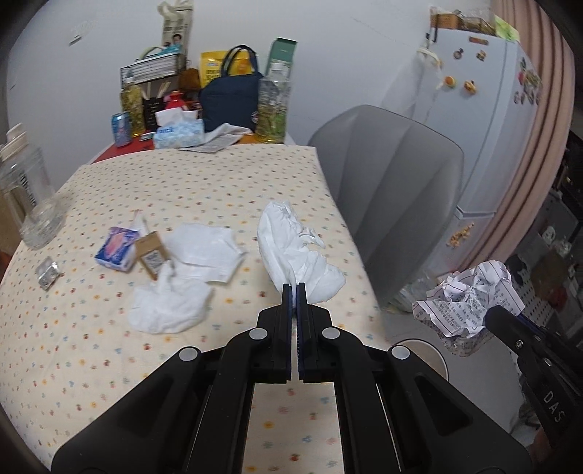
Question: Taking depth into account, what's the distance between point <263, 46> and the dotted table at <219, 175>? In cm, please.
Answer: 71.5cm

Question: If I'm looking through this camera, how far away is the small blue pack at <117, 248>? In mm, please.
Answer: 216mm

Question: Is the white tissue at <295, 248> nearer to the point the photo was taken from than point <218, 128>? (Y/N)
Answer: Y

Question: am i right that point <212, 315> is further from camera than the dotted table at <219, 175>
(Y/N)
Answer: N

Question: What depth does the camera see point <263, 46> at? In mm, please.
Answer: 689mm

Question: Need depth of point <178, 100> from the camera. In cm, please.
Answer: 53.1cm

